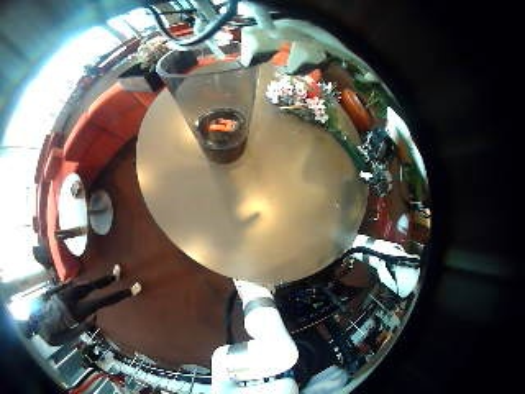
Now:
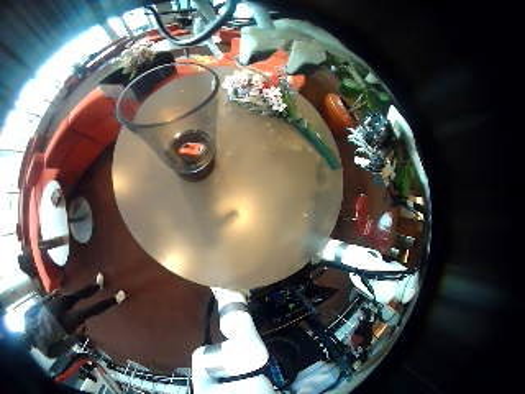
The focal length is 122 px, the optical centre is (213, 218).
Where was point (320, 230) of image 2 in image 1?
[348, 226]
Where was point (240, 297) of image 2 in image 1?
[267, 292]
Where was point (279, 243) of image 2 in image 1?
[309, 235]
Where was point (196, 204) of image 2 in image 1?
[224, 190]
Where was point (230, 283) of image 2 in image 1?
[256, 276]
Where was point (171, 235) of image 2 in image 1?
[197, 223]
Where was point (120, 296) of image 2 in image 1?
[136, 288]
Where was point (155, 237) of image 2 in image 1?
[180, 224]
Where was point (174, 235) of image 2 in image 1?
[200, 222]
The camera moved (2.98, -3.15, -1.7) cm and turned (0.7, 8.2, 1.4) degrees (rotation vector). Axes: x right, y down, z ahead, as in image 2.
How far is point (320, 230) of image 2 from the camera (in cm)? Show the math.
Same point in image 1: (348, 226)
Lens distortion: too large to triangulate
Estimated depth ≈ 36.3 cm
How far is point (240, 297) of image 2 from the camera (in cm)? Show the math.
Same point in image 1: (267, 292)
Lens distortion: too large to triangulate
Estimated depth ≈ 34.8 cm
